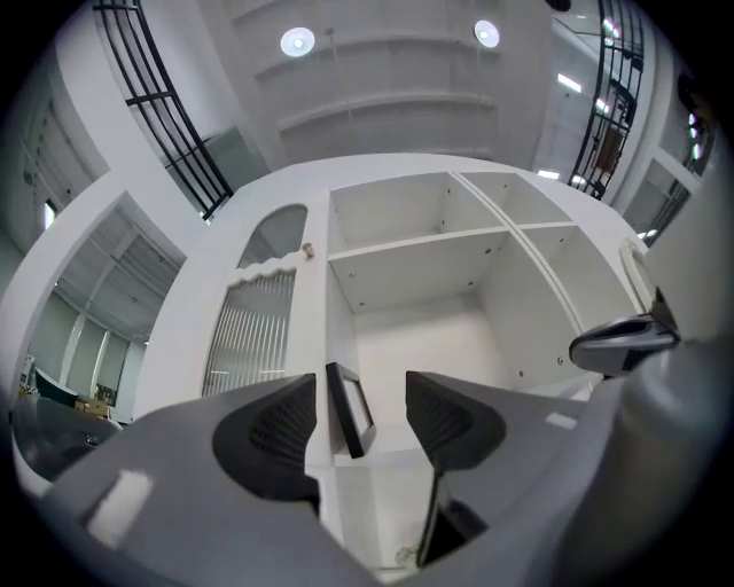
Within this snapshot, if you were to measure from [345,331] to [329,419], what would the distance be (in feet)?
0.64

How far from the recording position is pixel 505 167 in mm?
982

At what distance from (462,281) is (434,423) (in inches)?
17.31

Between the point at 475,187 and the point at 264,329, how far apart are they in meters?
0.62

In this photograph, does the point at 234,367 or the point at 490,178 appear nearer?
the point at 234,367

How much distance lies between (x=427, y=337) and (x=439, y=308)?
0.313 feet

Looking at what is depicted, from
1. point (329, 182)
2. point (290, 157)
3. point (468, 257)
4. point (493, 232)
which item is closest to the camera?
point (493, 232)

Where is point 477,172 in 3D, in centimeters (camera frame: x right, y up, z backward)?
(37.2, 39.5, -44.8)

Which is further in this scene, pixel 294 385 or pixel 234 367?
pixel 234 367

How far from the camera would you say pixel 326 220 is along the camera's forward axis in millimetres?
376

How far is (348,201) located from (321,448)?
0.60 m

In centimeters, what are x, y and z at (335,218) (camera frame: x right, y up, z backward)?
(-9.1, 22.1, -49.5)

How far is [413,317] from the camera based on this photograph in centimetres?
48.1

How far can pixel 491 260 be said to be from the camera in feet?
1.21

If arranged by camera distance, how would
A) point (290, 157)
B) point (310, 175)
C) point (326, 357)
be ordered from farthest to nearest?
point (290, 157)
point (310, 175)
point (326, 357)

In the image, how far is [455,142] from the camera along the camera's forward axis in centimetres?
300.8

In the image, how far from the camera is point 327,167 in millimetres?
1388

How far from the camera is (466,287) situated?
1.490 feet

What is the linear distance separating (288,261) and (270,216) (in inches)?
10.44

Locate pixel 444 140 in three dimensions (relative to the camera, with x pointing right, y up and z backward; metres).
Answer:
(1.800, 3.453, -2.996)

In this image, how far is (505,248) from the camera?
31.9 cm

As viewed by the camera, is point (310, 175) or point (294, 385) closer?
point (294, 385)

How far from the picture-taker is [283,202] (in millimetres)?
488
